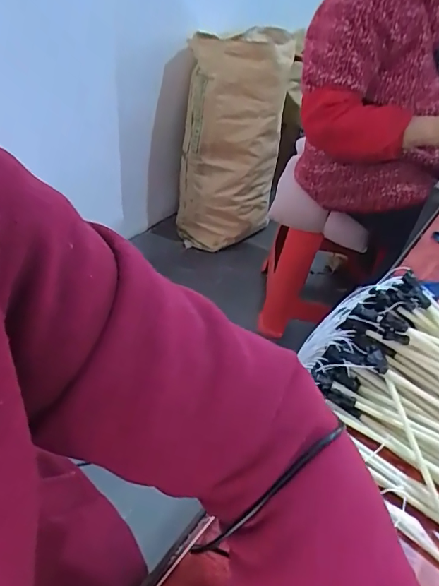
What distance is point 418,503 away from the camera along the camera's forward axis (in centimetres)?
40.5

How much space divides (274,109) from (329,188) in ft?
1.799

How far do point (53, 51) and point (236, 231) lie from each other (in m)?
0.829

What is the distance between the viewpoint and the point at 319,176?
1.069 meters

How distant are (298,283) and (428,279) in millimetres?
767

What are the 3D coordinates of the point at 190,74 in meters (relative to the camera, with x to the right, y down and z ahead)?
(-0.090, -0.667, 1.418)

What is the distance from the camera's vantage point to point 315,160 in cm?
105.0

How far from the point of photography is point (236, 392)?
21.9cm

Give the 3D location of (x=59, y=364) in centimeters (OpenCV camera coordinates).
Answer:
(-6.5, 2.9, 18.9)

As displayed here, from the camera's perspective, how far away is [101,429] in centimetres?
20.6

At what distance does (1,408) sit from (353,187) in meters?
0.941

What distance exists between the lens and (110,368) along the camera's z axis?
0.629ft

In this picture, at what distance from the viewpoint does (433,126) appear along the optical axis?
912mm

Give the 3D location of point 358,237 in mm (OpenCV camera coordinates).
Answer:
(341, -135, 1134)

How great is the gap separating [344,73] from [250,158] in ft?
2.070

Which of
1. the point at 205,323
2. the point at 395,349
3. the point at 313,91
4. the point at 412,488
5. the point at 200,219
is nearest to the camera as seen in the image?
the point at 205,323

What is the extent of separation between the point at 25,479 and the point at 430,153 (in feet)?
3.287

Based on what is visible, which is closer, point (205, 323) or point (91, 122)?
point (205, 323)

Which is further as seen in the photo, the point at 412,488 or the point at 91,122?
the point at 91,122

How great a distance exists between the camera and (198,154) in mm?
1574

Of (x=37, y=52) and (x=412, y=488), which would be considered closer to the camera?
(x=412, y=488)

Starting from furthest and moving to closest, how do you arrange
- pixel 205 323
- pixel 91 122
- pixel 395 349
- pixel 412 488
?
pixel 91 122, pixel 395 349, pixel 412 488, pixel 205 323

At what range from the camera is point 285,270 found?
4.627 feet
